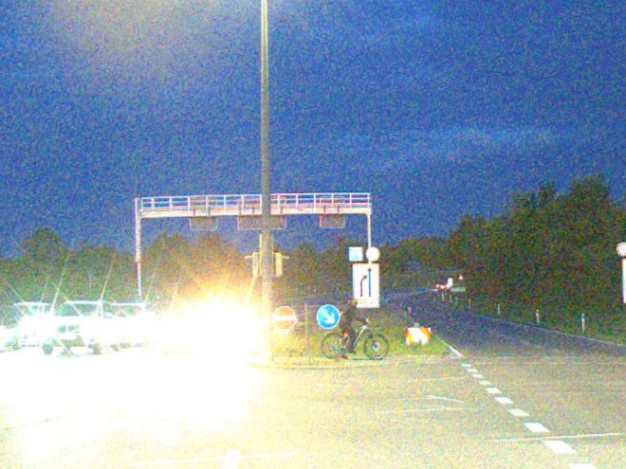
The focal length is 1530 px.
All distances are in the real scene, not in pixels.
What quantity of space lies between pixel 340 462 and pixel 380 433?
12.2ft

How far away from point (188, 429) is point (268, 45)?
24122 millimetres

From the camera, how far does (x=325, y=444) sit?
17698 mm

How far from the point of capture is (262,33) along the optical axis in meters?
42.8

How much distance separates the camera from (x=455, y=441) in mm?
18204

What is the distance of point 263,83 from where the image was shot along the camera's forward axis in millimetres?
42693

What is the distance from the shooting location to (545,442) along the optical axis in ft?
59.0

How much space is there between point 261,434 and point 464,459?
415cm

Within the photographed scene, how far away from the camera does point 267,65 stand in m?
42.8

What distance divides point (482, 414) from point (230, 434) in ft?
16.4

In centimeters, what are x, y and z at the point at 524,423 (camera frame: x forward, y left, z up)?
(2081, -290, -247)

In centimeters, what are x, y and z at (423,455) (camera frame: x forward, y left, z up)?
(1640, -119, -227)

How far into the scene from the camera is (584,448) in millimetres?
17128

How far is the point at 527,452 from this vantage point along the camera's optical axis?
54.4ft

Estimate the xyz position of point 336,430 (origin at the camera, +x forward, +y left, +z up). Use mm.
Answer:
(19979, -309, -2444)

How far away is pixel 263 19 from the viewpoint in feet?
140

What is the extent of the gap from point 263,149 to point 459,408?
19164mm
